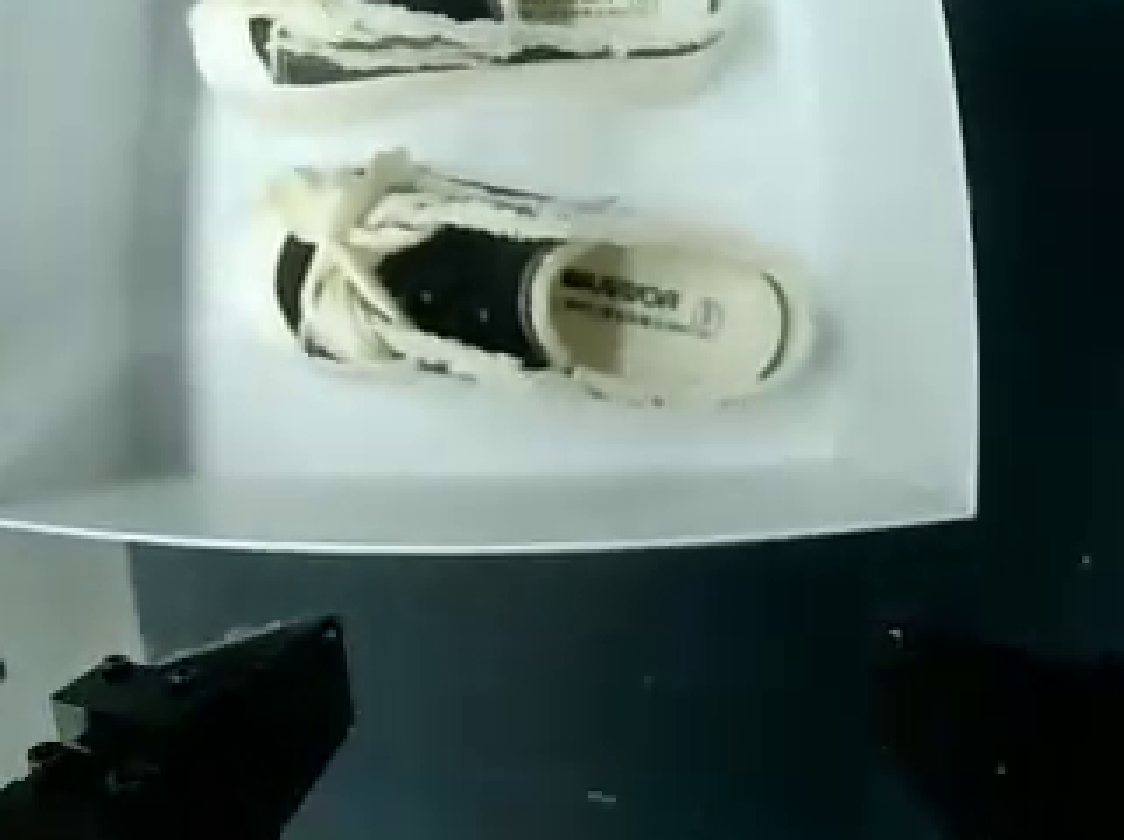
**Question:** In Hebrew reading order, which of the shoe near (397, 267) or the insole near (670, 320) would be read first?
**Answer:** The insole.

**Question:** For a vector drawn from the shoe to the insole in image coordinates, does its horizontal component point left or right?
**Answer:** Right.

